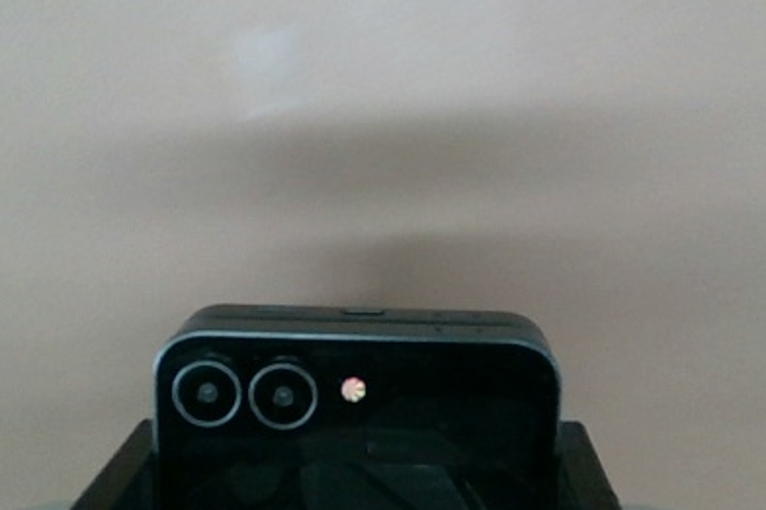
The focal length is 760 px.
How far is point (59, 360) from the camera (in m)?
0.29
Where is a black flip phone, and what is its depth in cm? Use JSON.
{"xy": [356, 456], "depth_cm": 13.7}
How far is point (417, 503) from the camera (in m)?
0.14
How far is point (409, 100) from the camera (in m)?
0.28
